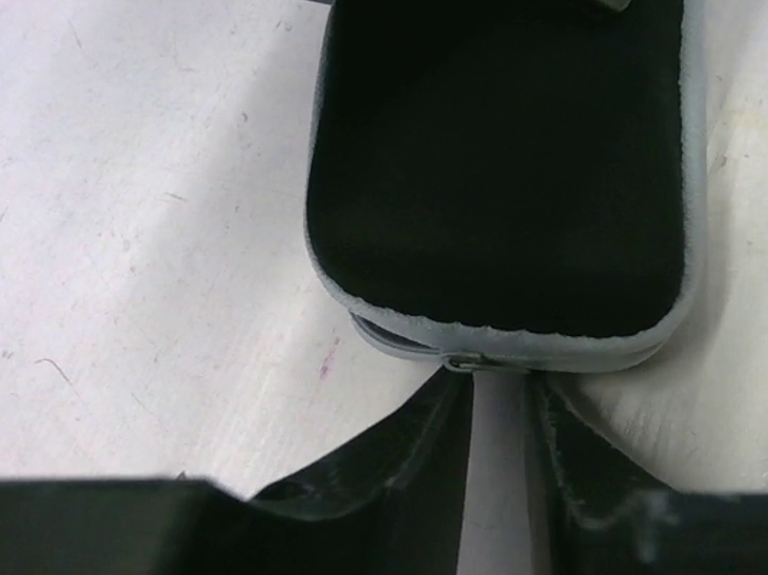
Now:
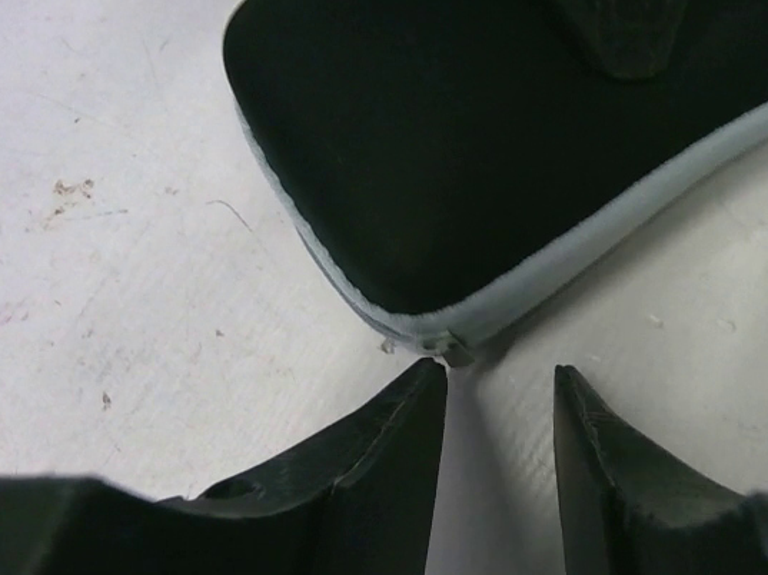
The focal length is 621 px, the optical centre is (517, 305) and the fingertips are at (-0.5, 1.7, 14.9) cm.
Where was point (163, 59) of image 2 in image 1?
[2, 230]
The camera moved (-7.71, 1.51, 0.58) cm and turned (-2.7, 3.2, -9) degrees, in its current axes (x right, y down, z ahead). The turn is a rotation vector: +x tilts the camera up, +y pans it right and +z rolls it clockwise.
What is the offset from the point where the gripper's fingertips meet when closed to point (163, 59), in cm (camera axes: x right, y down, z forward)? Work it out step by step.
In image 1: (2, 230)
Lens distortion: small
With the camera's turn undone = (2, 230) rotated by (2.7, -3.2, 9) degrees = (-43, 108)
Shift in x = -43 - 163 = -206 px
Pixels from centre = -43 - 517 = -560 px
Depth = (focal length · move right - pixels from centre · move ahead) / shift = (621 · (-7.71) - (-560) · 0.58) / (-206) = (-4787.91 - (-324.8)) / (-206) = -4463.11 / (-206) = 21.7 cm
Right of the camera ≈ -12.5 cm
Down from the camera ≈ -8.7 cm
From the fingertips = (right, down, depth) - fingertips = (-12.5, -8.7, 21.7) - (-0.5, 1.7, 14.9) = (-12.0, -10.4, 6.8) cm
Between the fingers? no
